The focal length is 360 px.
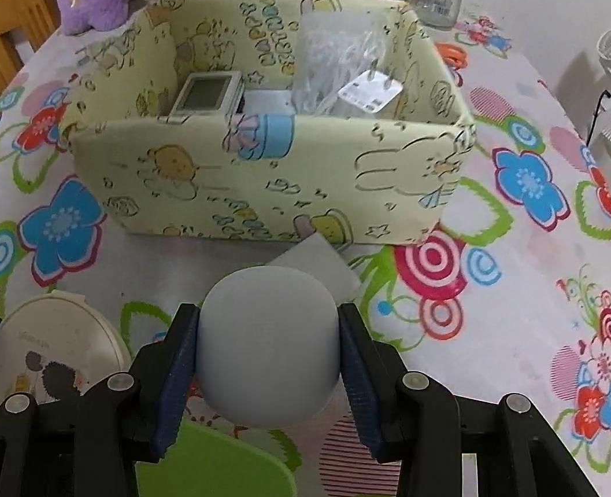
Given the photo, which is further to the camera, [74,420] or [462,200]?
[462,200]

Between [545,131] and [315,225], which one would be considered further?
[545,131]

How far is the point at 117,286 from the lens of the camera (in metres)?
0.201

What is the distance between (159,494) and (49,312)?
108mm

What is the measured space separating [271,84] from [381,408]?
264 mm

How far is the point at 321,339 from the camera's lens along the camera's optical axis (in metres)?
0.108

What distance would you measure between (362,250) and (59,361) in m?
0.176

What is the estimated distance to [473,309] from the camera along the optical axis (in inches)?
8.00

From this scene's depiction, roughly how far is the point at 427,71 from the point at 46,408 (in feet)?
0.724

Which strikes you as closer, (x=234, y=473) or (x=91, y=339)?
(x=91, y=339)

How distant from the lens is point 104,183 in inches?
6.39

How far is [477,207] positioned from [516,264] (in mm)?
51

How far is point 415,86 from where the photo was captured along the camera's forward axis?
0.624ft

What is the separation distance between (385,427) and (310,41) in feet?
0.728

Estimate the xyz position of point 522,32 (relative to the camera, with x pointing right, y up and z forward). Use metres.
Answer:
(0.433, 0.397, 0.496)

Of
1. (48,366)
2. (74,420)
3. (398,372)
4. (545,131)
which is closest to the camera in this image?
(74,420)

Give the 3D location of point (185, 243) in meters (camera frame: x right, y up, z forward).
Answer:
(-0.076, 0.002, 0.217)

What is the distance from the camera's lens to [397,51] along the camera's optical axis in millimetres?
218

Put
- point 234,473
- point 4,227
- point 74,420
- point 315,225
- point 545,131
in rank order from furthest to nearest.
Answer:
point 545,131
point 4,227
point 315,225
point 234,473
point 74,420

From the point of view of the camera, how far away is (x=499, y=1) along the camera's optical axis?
44.9 centimetres

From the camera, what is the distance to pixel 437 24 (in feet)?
1.224

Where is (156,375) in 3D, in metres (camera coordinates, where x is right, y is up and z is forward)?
(-0.036, -0.032, 0.079)

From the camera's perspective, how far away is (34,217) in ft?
0.726
